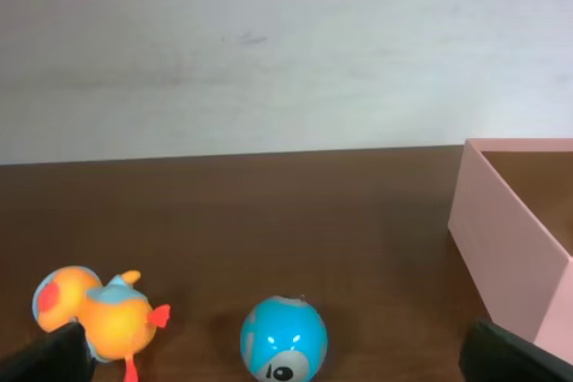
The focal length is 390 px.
Input: What is the current distance between the fingertips and the orange toy?
Output: Around 21.7 cm
Input: How far forward, along the gripper's axis, is the ball from the tips of the jaws?
Output: Around 11.4 cm
Input: Give the lateral move that would center the gripper on the ball.
Output: Right 0.2 cm
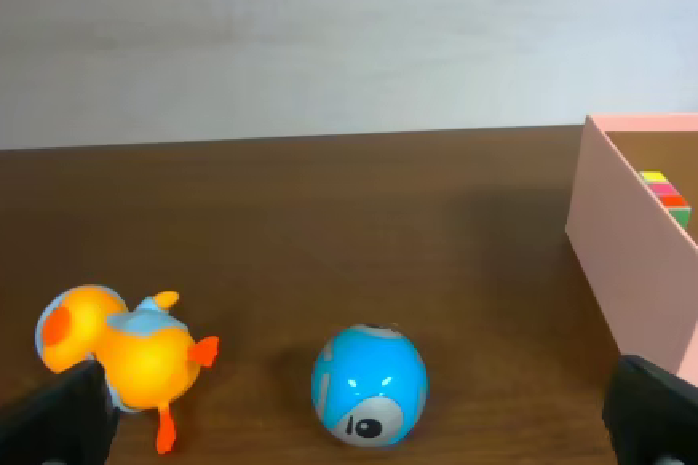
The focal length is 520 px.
Input: What is the current distance between the fingertips and the orange toy?
Output: Around 21.4 cm
Input: How far forward, along the gripper's axis, is the ball from the tips of the jaws?
Output: Around 11.4 cm
Input: Give the lateral move that would center the gripper on the ball.
Output: Right 0.2 cm
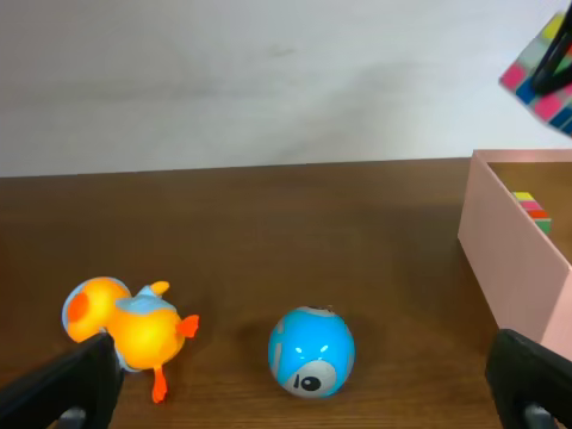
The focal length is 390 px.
Input: What is the current distance between the fingertips and the orange toy?
Output: Around 21.5 cm
Input: How far forward, along the gripper's axis, is the ball from the tips of the jaws?
Output: Around 11.4 cm
Input: Give the lateral move that would center the gripper on the ball.
Output: Right 0.2 cm
